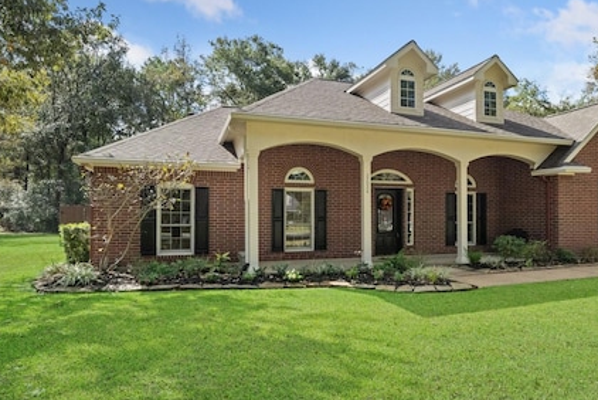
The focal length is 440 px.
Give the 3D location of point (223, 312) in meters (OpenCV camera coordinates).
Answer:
(-1.16, 1.76, 6.93)

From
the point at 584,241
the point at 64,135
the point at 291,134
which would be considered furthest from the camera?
the point at 64,135

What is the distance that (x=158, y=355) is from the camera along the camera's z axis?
5.00 metres

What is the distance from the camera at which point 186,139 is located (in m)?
13.0

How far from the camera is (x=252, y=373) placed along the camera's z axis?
436cm

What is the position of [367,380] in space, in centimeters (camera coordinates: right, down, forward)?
(66, 171, 406)

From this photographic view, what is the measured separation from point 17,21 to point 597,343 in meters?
11.2

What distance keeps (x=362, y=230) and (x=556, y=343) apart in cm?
702

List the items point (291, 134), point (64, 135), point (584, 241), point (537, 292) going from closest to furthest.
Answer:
point (537, 292) < point (291, 134) < point (584, 241) < point (64, 135)

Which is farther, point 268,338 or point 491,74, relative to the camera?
point 491,74

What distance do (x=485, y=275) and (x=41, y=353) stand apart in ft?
28.4

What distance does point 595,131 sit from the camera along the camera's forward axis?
12.5m

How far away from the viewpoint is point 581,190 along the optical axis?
12.5m

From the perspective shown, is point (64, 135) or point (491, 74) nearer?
point (491, 74)

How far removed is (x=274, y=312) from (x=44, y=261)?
10.3 metres

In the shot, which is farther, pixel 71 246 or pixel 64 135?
pixel 64 135

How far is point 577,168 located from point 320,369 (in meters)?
11.1

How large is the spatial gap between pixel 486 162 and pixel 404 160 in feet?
10.9

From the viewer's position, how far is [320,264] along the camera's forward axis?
36.6 ft

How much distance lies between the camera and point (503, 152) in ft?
40.5

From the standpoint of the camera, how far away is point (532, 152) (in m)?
12.7

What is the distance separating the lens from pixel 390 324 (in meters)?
6.01

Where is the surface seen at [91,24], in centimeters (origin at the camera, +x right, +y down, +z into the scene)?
(-470, -401, 1057)
